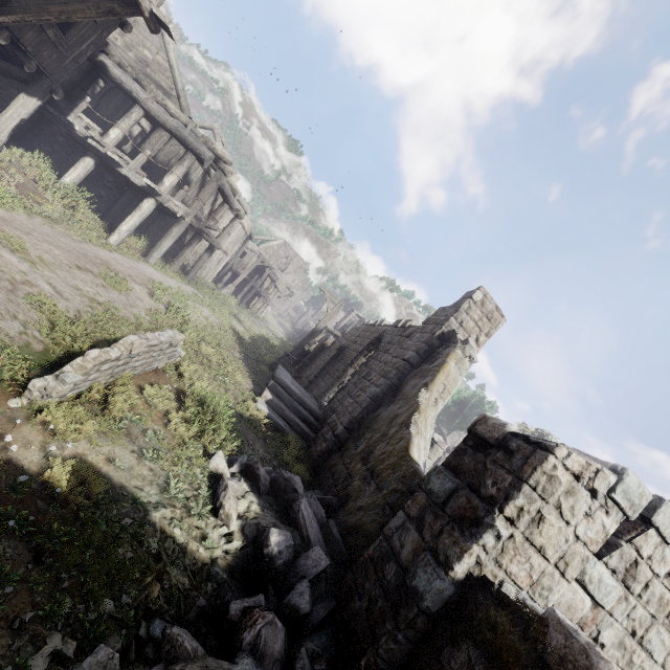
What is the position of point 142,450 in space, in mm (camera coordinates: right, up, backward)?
(-2766, -1666, -4824)

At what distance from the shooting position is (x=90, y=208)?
13.7m

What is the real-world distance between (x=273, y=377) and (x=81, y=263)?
6379 millimetres

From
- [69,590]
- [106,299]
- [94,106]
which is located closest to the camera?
[69,590]

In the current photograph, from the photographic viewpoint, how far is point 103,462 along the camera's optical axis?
415 centimetres

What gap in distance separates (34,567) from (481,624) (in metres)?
4.08

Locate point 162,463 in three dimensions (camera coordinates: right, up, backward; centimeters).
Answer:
(-248, -185, -483)

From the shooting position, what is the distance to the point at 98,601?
2.95m

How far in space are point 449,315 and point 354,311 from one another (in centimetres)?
4207

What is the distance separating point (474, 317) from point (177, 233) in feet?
40.2

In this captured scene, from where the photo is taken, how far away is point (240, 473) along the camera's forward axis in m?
6.00

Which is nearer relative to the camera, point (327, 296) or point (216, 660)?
point (216, 660)

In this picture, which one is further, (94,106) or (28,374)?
(94,106)

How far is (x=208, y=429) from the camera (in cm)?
604

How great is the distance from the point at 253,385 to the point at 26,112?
10.4 m

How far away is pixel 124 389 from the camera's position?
526 centimetres

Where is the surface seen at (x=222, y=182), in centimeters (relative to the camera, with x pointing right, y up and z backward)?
(-493, 668, -1469)

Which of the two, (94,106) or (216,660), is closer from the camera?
(216,660)

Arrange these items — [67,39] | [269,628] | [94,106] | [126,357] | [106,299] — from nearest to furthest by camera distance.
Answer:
[269,628]
[126,357]
[106,299]
[67,39]
[94,106]

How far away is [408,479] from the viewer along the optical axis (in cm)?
585

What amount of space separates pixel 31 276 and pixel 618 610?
1023cm

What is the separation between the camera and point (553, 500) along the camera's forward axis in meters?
3.76

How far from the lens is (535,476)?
370cm
